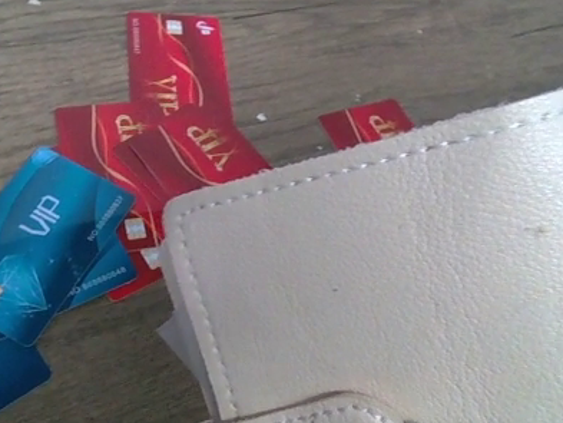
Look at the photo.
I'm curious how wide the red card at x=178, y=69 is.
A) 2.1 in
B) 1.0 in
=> A
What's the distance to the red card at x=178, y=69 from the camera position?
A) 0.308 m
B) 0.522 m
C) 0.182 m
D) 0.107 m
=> A
